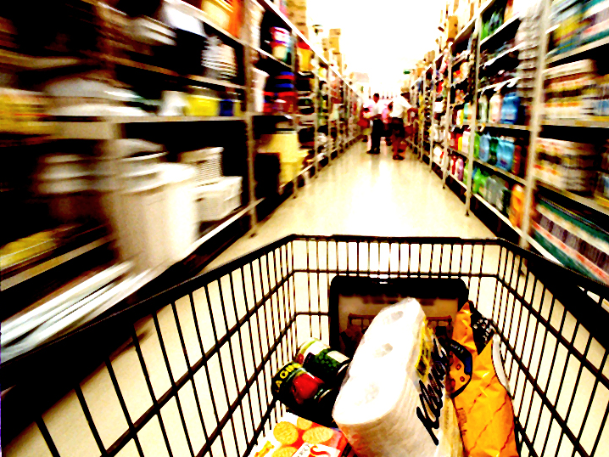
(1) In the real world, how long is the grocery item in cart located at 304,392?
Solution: Around 10.5 cm
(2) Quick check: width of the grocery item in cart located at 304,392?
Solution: Around 6.4 cm
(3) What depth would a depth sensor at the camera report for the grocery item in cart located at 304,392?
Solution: Around 72.1 cm
